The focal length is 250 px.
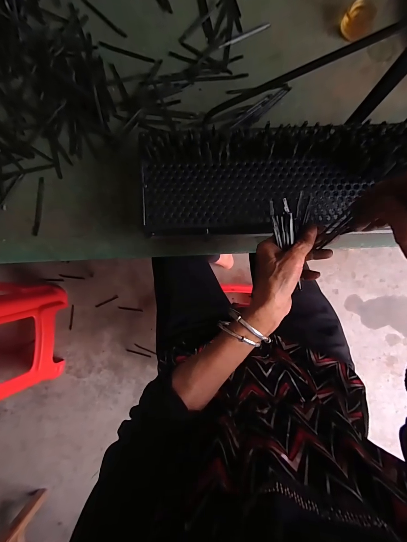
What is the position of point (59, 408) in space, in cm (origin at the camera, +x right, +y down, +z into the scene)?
(-60.7, 58.6, 105.3)

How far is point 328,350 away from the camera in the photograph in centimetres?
42.4

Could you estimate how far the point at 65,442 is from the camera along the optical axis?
41.48 inches

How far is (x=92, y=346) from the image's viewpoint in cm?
104.2

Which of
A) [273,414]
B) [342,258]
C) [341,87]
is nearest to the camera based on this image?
[273,414]

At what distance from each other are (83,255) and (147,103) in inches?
11.51

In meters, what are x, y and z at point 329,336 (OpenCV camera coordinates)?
(0.231, 0.120, 0.446)

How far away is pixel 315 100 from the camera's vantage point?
18.11 inches

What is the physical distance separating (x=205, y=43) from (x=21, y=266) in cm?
101.8

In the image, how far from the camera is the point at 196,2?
1.516 feet

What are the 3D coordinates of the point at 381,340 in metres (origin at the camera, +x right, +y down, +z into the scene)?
(0.737, 0.290, 1.003)

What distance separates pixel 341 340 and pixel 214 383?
28.0 centimetres

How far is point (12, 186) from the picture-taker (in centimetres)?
46.3

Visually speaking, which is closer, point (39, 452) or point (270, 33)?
point (270, 33)

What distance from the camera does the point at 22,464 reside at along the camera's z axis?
1.076 meters

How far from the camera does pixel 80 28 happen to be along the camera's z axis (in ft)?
1.524

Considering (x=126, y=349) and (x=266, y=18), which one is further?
(x=126, y=349)

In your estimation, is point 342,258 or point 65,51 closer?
point 65,51

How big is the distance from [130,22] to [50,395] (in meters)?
1.249

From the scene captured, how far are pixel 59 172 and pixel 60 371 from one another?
2.899ft

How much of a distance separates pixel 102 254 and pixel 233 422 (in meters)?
0.339

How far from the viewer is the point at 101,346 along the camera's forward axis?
1.042m

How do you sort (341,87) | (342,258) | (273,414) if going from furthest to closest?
(342,258)
(341,87)
(273,414)
